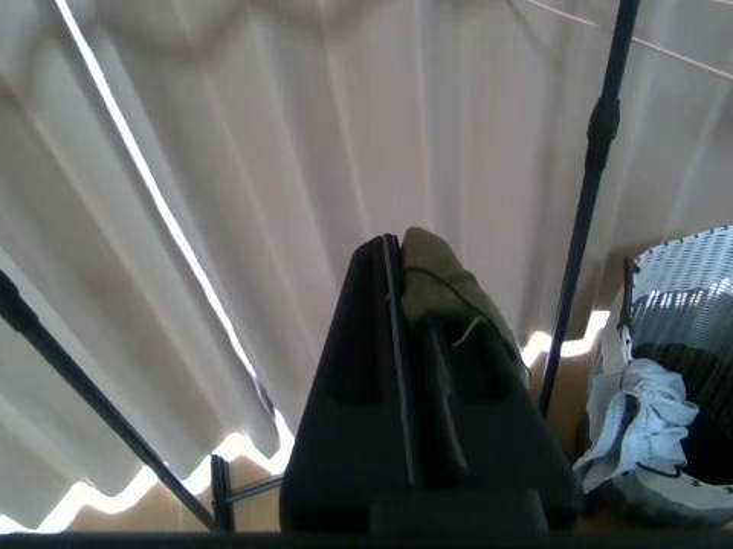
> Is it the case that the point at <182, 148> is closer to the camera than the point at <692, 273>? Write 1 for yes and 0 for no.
1
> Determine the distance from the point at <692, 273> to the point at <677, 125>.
28.9cm
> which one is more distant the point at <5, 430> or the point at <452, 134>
The point at <5, 430>
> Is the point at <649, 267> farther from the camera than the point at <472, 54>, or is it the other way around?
The point at <649, 267>
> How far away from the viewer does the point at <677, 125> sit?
90.2cm
